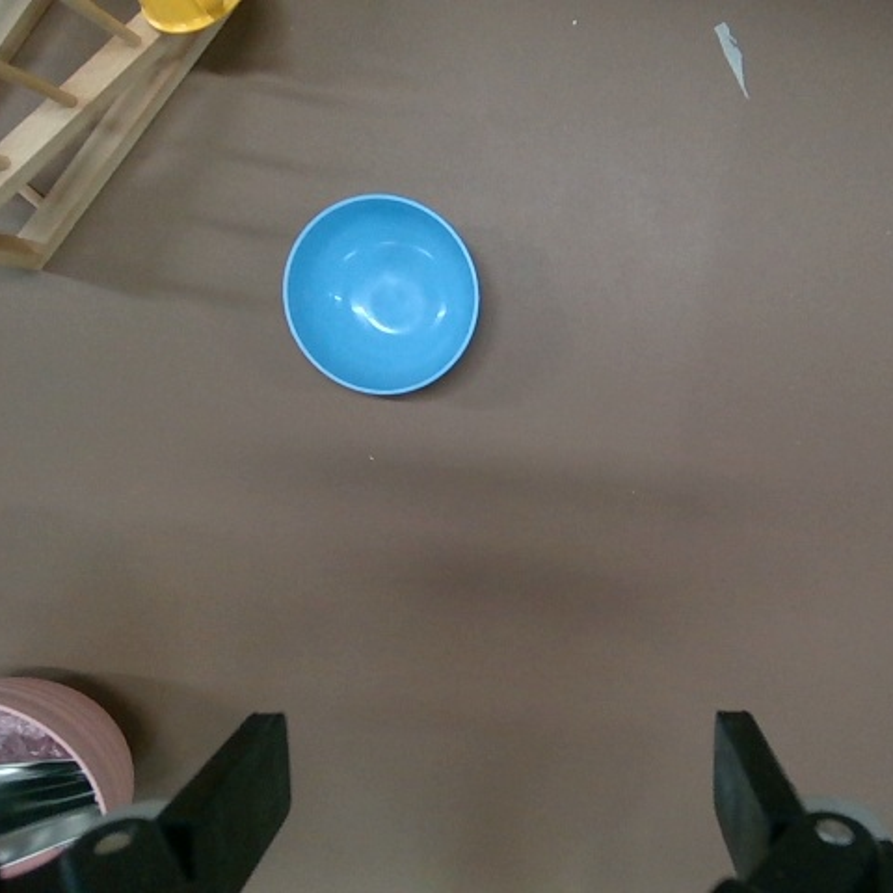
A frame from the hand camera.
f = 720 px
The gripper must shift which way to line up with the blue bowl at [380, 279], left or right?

left

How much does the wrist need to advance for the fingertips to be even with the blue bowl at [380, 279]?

38.0 cm more.

